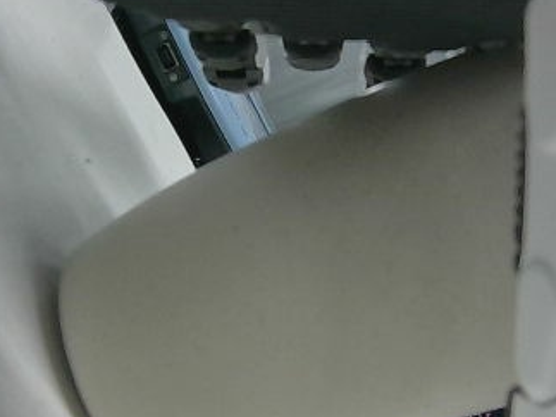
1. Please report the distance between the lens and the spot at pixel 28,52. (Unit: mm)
About 229 millimeters
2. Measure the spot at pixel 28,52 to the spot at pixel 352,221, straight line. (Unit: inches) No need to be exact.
About 5 inches
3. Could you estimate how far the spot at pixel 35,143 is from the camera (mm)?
About 204 millimeters
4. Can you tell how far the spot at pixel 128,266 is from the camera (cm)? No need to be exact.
About 15 centimeters
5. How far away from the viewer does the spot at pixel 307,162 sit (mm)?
About 140 millimeters
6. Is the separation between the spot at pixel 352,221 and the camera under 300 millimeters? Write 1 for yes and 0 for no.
1
